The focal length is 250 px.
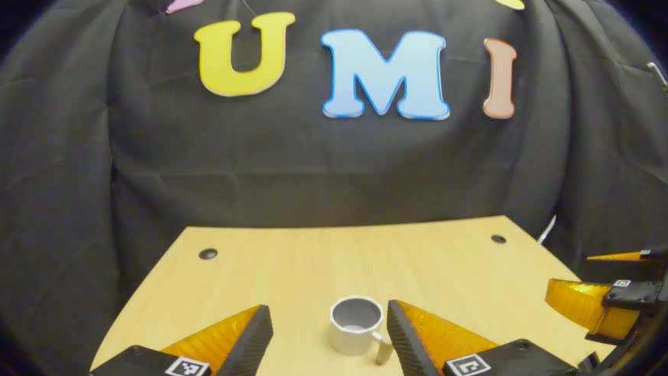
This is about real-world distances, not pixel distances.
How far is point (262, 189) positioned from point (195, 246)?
1.100 feet

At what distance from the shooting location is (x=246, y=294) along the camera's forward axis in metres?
0.495

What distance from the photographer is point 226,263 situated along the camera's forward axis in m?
0.603

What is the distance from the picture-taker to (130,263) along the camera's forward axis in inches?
33.24

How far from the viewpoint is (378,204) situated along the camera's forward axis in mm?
885

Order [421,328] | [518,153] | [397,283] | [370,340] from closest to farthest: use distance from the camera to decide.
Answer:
[421,328], [370,340], [397,283], [518,153]

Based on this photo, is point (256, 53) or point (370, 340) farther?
point (256, 53)

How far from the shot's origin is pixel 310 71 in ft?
2.543

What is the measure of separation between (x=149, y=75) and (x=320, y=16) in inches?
30.13

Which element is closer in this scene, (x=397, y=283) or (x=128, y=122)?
(x=397, y=283)

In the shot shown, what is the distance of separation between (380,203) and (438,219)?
0.245 meters

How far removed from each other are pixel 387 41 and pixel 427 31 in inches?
6.84

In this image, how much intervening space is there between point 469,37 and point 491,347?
105.7 centimetres

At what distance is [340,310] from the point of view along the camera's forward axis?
36.9cm

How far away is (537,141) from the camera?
0.792 meters

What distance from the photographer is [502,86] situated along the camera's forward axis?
0.709 metres

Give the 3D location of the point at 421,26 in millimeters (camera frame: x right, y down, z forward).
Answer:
(318, -669, 673)

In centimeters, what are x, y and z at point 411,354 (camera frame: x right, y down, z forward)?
(3.6, 8.6, 8.4)

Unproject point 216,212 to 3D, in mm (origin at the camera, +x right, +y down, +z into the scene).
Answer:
(-461, 106, 882)

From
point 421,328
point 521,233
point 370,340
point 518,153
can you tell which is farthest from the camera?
point 518,153

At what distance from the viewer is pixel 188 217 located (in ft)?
2.893

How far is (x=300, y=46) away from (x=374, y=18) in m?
0.298

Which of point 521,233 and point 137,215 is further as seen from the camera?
point 137,215
